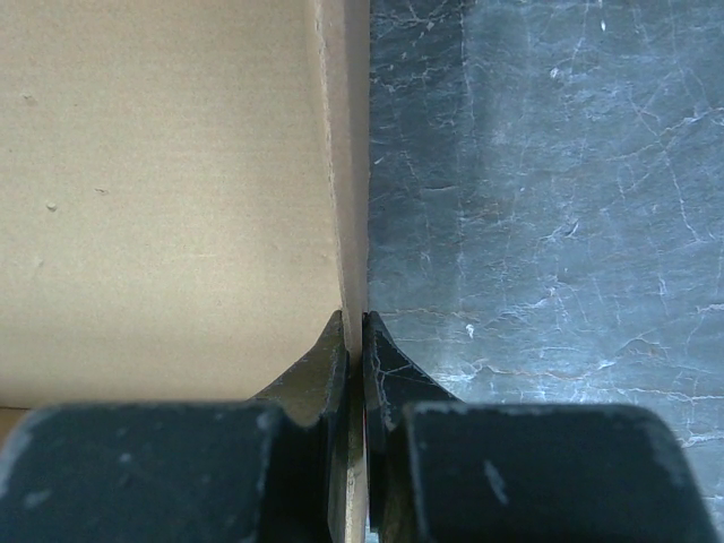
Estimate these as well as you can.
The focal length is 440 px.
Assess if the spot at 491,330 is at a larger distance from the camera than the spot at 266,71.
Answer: yes
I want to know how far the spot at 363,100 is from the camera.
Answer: That's 5.3 inches.
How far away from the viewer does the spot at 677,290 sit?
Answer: Its depth is about 5.9 inches.
